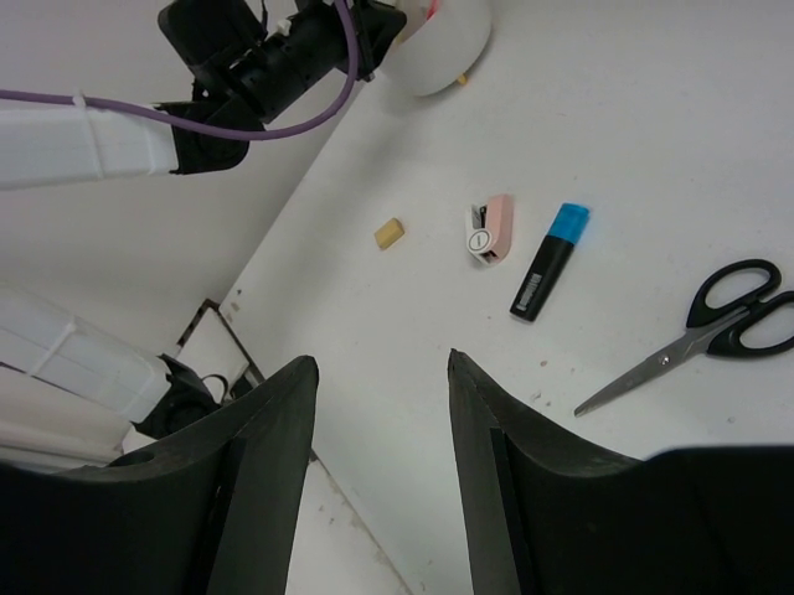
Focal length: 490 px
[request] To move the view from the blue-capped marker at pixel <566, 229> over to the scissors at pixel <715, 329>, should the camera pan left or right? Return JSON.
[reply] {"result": "right"}
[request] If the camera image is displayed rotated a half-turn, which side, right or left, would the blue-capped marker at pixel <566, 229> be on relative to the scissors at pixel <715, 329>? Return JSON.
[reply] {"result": "right"}
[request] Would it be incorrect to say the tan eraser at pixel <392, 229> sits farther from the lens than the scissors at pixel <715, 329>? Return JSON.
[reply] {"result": "no"}
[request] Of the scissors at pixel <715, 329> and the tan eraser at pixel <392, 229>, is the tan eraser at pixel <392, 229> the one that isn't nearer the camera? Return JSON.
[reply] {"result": "yes"}
